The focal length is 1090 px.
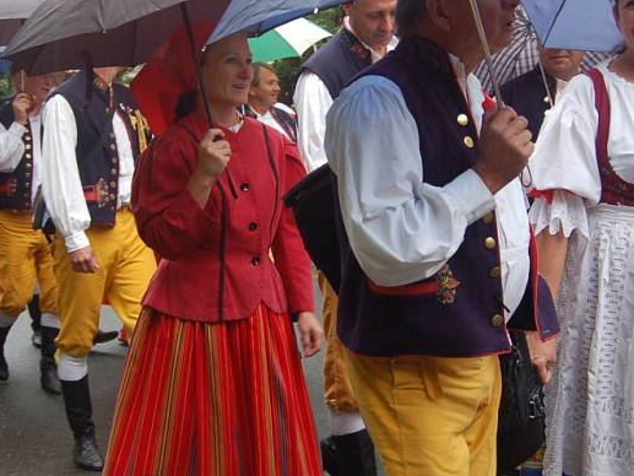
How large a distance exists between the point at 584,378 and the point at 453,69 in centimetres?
114

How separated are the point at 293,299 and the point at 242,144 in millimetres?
569

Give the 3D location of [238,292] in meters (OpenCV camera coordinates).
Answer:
(-0.25, 0.17, 3.45)

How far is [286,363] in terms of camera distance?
349cm

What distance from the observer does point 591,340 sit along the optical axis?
326 centimetres

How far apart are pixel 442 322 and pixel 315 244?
498mm

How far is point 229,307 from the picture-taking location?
3.43 metres

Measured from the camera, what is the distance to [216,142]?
3.25 m

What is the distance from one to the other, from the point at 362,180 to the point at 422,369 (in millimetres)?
502

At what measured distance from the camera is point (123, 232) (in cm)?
529

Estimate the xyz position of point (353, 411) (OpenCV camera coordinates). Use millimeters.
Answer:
(137, 649, 4101)

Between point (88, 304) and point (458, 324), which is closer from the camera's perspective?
point (458, 324)

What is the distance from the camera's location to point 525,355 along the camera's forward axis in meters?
2.84

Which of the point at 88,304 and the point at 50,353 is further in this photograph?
the point at 50,353

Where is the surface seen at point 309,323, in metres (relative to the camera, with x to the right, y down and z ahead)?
(-0.02, 0.28, 3.64)

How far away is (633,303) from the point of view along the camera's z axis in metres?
3.18

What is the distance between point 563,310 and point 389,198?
117cm

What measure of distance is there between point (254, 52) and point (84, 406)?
2.40 metres

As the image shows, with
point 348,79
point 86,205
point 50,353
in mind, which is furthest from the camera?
point 50,353

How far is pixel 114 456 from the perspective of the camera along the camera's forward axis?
3.50 meters

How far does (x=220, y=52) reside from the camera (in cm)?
345

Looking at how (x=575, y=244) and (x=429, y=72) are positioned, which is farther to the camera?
(x=575, y=244)

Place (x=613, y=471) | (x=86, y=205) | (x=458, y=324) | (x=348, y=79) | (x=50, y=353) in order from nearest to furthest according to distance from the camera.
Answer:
(x=458, y=324), (x=613, y=471), (x=348, y=79), (x=86, y=205), (x=50, y=353)
